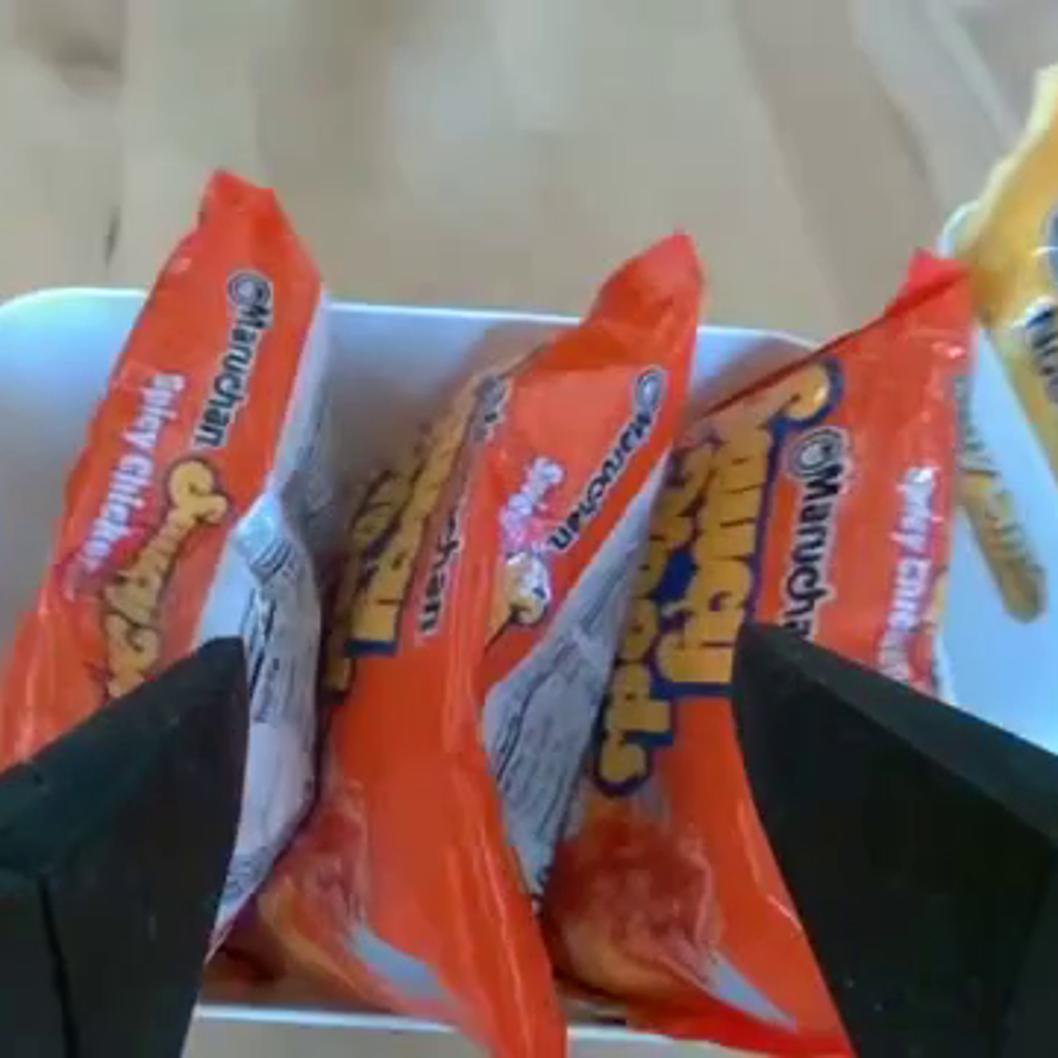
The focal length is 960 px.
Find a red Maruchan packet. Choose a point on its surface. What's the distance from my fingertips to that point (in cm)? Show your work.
Where the fingertips would meet: pixel (484, 694), depth ≈ 10.9 cm
Red Maruchan packet: pixel (498, 527), depth ≈ 15.7 cm
Forward = object depth - fingertip depth = 15.7 - 10.9 = 4.8 cm
Right of the fingertips ≈ 0.7 cm
Down from the fingertips ≈ -1.9 cm
Total distance = √(forward² + right² + down²) = √(4.8² + 0.7² + (-1.9)²) = 5.2 cm
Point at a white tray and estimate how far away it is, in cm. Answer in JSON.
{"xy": [27, 365], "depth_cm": 20.9}
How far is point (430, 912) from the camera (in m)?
0.141
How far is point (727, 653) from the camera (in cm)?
16.3
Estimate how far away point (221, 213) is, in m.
0.173
